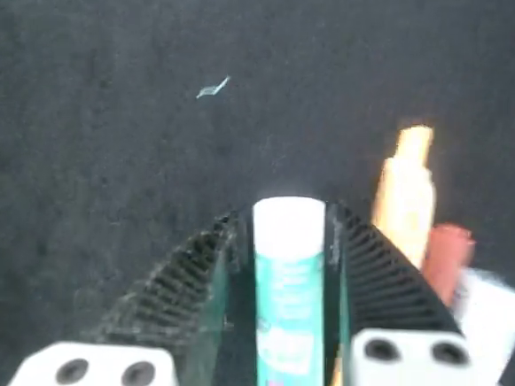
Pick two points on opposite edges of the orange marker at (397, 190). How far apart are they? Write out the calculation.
Actual span ≈ 1.8 cm
Edges: (377, 186), (435, 200)
Apparent span = √((435 - 377)² + (200 - 186)²) = 60 px
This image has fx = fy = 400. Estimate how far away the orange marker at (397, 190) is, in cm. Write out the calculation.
Depth = focal length · actual span / apparent span = 400 · 1.8 / 60 = 12.0 cm
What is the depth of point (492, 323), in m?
0.123
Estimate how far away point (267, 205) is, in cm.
12.1
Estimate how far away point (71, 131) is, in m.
0.116
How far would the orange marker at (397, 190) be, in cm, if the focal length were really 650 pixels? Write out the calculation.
Depth = focal length · actual span / apparent span = 650 · 1.8 / 60 = 19.5 cm
